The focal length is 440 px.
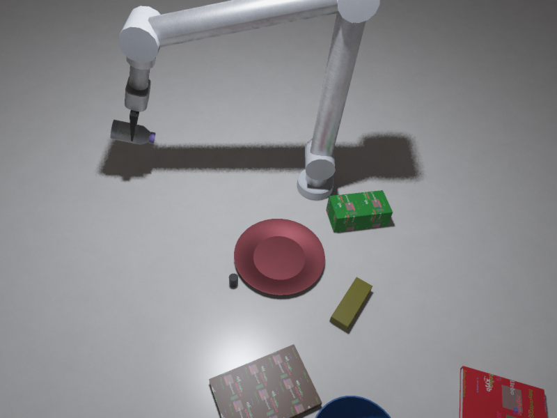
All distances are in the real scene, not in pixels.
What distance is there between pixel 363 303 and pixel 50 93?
51.25 inches

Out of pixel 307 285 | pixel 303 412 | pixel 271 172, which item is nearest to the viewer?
pixel 303 412

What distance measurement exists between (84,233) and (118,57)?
870 millimetres

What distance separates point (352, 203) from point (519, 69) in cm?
117.9

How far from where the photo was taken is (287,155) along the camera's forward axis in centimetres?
145.5

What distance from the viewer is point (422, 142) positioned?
1.536 meters

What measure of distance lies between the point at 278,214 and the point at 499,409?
2.355 feet

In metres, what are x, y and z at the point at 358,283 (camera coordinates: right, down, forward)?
(0.204, 0.190, 1.128)

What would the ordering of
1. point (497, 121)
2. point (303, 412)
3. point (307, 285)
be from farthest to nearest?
point (497, 121), point (307, 285), point (303, 412)

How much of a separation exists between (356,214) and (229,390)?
0.565m

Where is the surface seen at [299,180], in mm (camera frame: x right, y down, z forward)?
(64, -85, 1334)

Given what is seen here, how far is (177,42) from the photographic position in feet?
3.190

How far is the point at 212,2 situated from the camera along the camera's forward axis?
2094 mm

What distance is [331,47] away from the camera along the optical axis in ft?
3.281

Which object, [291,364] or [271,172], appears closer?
[291,364]

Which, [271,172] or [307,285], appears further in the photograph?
[271,172]

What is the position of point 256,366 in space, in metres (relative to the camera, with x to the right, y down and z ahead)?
(-0.049, 0.351, 0.986)

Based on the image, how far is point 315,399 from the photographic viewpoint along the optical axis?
37.34 inches

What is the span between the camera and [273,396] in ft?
3.106

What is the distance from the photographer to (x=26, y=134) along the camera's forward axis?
4.734ft

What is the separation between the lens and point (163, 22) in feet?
3.088

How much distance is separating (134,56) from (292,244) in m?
0.612

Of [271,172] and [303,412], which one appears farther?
[271,172]
